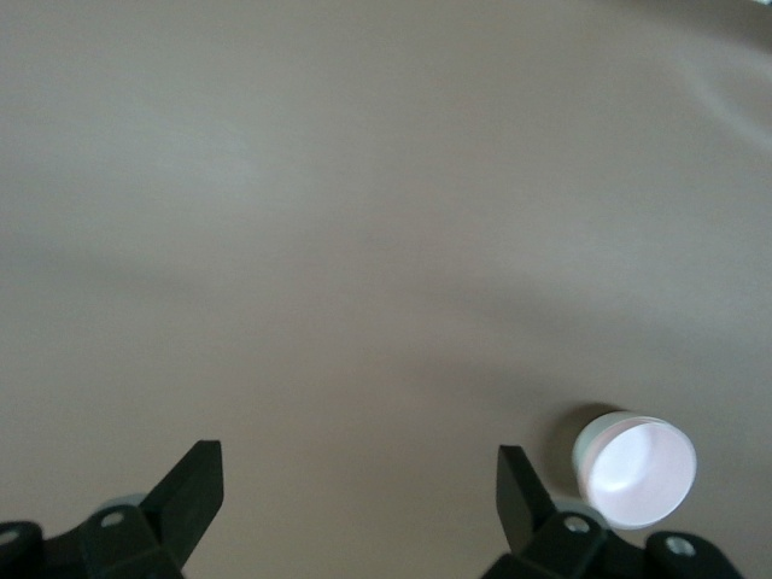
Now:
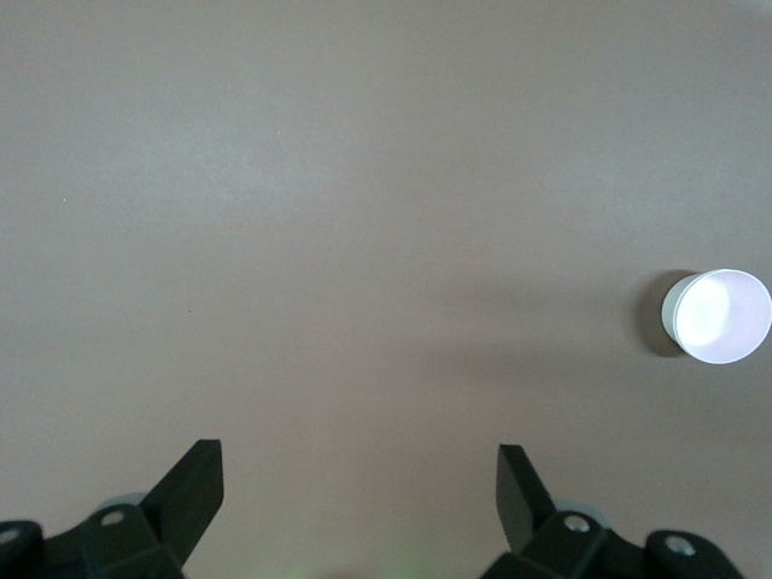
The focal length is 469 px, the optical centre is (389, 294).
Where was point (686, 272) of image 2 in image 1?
[612, 407]
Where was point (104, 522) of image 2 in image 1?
on the gripper
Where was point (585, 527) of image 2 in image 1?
on the gripper
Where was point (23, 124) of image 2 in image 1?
out of view
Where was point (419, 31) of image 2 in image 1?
[350, 78]
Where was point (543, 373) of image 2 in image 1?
[431, 490]
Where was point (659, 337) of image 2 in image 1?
[569, 472]
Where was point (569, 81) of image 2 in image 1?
[516, 168]
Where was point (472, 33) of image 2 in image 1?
[412, 91]
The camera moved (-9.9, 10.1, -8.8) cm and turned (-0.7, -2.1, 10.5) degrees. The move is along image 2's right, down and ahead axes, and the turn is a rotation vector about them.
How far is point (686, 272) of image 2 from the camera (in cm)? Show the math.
Same point in image 1: (612, 407)
Lens distortion: small
Without the rotation = (612, 407) rotated by (0.7, 2.1, -10.5) degrees = (650, 358)
Disparity in y = 358 - 272 = 86 px
Pixels from centre = 358 - 294 = 64 px
Depth = (focal length · move down - pixels from centre · move ahead) / disparity = (469 · 10.1 - 64 · (-8.8)) / 86 = (4736.9 - (-563.2)) / 86 = 5300.1 / 86 = 61.6 cm
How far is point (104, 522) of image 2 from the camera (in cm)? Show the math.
Same point in image 1: it moves with the camera, so can't triangulate
Estimated depth ≈ 10.4 cm
